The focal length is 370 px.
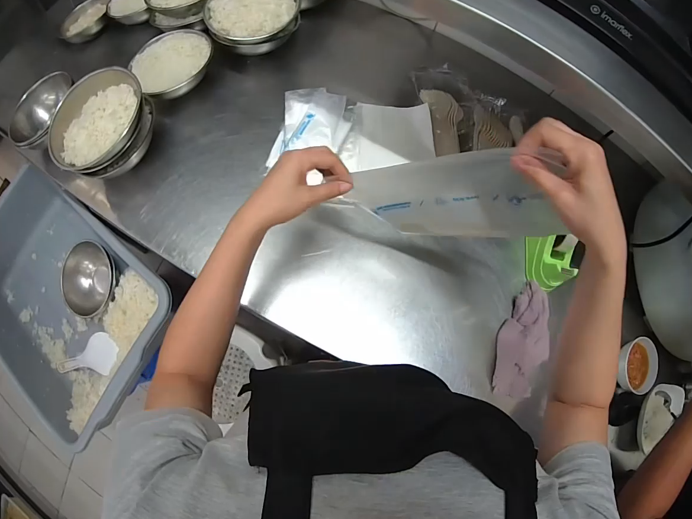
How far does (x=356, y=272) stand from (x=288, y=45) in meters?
0.546

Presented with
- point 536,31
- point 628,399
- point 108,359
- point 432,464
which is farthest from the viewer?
point 108,359

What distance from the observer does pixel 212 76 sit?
0.596 m

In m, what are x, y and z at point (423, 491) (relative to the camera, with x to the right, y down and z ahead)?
(0.049, 0.149, 0.196)

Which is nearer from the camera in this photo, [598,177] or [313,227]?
[598,177]

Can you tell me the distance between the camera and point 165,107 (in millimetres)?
569

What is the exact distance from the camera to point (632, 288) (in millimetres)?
556

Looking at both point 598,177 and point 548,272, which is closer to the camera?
point 598,177

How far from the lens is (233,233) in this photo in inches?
13.91

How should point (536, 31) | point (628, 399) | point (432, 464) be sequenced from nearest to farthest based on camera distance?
point (432, 464)
point (536, 31)
point (628, 399)

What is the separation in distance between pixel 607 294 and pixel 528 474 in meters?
0.164

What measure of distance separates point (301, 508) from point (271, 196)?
27.8 centimetres

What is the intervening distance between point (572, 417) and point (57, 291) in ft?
3.522

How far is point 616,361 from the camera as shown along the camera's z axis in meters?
0.278

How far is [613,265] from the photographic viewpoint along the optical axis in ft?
0.780

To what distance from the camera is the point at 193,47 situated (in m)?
0.538

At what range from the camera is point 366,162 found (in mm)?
565

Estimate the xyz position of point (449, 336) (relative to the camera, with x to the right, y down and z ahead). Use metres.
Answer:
(0.153, 0.113, 0.517)

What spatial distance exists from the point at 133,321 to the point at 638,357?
0.970 m

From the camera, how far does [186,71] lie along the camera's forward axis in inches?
20.51

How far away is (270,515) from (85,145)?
0.537 m

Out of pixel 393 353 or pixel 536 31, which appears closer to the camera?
pixel 536 31

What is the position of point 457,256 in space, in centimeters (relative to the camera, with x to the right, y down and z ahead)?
(17.7, -0.5, 55.8)
